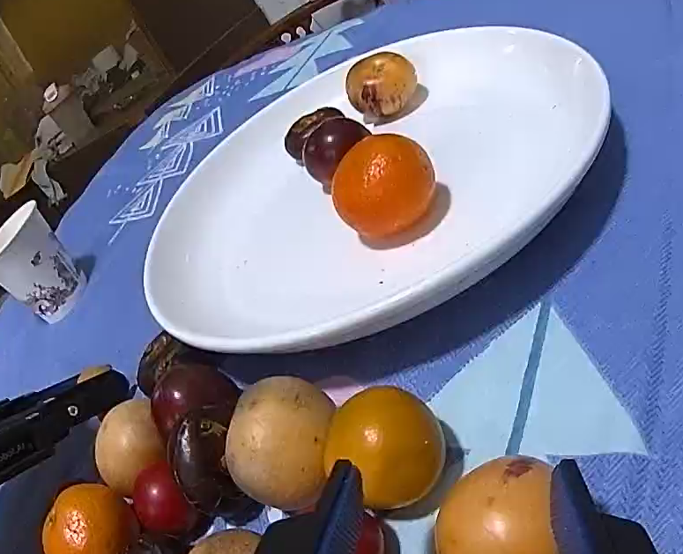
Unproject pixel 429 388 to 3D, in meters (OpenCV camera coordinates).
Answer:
(0.031, 0.040, 0.189)

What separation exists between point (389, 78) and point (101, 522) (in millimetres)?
276

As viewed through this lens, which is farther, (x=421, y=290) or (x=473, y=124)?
(x=473, y=124)

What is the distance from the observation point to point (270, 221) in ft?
1.030

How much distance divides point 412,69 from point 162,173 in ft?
0.943

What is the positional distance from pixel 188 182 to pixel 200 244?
5.2cm

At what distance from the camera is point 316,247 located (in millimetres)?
272

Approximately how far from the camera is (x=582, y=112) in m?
0.222

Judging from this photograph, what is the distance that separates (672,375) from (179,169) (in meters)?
0.445

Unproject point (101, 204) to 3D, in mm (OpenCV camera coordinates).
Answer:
(-264, -82, 549)

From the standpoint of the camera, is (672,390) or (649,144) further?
(649,144)

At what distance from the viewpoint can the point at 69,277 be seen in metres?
0.410

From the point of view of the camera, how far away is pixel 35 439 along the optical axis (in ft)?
0.658

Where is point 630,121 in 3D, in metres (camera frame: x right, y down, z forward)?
(0.141, -0.083, 0.238)

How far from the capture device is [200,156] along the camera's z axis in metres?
0.478

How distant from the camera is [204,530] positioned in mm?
193

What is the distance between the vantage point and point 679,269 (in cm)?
17.0

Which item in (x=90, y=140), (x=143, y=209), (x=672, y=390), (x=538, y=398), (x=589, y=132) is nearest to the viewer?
(x=672, y=390)

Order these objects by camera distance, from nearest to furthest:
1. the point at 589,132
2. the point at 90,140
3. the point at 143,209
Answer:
1. the point at 589,132
2. the point at 143,209
3. the point at 90,140

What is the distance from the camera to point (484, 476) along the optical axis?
5.07 inches

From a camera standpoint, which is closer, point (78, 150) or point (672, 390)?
point (672, 390)

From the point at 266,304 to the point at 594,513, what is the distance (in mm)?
195

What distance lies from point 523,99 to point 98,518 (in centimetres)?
28.8
